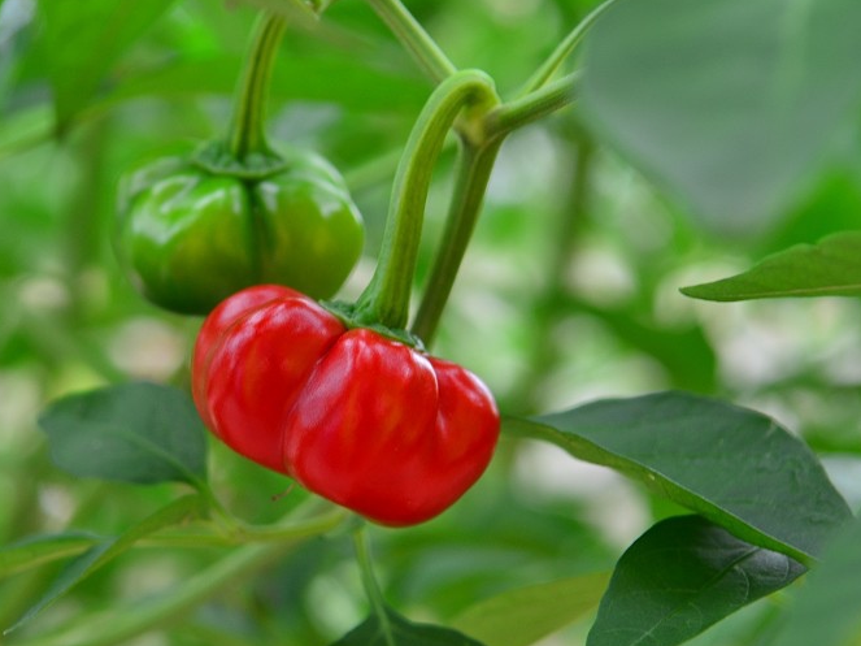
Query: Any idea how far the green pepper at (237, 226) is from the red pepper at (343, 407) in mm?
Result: approx. 51 millimeters
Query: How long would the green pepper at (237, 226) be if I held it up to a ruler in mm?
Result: approx. 40 millimeters
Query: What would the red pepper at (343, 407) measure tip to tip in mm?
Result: approx. 45 millimeters
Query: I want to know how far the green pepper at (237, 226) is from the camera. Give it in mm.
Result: approx. 329 millimeters
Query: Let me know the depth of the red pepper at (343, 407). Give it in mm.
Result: approx. 289 millimeters
